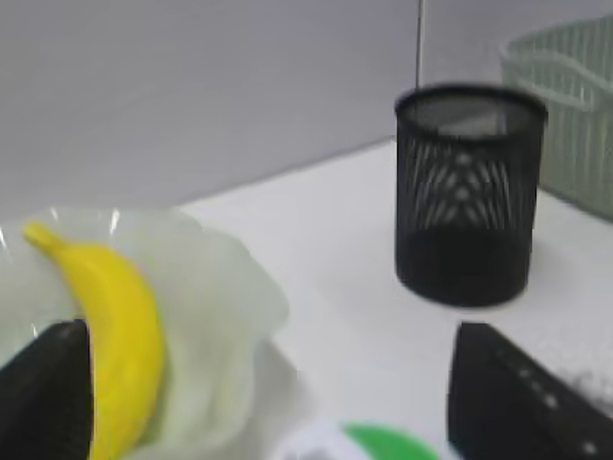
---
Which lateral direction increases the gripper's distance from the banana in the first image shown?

Right

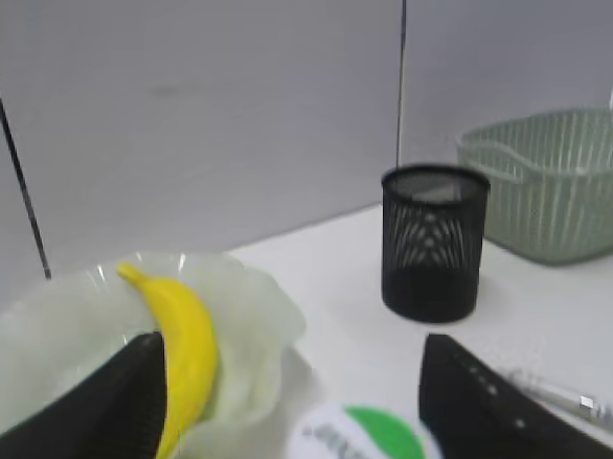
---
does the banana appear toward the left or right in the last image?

Left

